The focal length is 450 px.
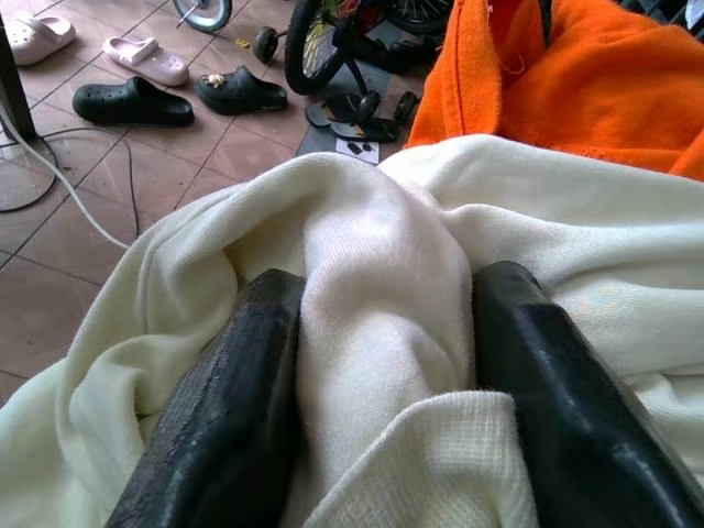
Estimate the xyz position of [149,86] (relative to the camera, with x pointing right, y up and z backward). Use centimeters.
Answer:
(-46.0, 39.5, -100.6)

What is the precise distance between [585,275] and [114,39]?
1320 millimetres

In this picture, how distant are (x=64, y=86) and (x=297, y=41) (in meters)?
0.54

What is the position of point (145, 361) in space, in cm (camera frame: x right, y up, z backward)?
(-4.2, -2.1, -9.0)

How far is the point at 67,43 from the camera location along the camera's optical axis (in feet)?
3.55

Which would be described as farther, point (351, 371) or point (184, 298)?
point (184, 298)

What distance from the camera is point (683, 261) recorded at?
8.8 centimetres

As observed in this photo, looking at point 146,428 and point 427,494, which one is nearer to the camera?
point 427,494

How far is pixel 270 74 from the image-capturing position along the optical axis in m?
1.25

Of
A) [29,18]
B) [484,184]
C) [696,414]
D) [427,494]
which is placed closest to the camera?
[427,494]

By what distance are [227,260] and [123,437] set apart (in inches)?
1.54

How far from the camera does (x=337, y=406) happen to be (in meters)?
0.06

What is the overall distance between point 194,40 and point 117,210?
2.029 feet

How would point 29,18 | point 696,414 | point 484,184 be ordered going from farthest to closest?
point 29,18, point 484,184, point 696,414

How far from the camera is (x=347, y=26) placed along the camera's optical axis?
1.13 m

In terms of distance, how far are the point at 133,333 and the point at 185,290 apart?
0.050ft

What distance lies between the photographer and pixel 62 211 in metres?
0.86

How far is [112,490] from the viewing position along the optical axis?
8.3cm

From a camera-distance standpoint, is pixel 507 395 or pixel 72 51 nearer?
pixel 507 395

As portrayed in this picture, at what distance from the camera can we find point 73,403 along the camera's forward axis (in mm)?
90

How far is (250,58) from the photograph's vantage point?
4.139 feet

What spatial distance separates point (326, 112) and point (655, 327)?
1209 mm

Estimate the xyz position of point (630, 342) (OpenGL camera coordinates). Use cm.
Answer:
(5.3, -1.6, -8.4)
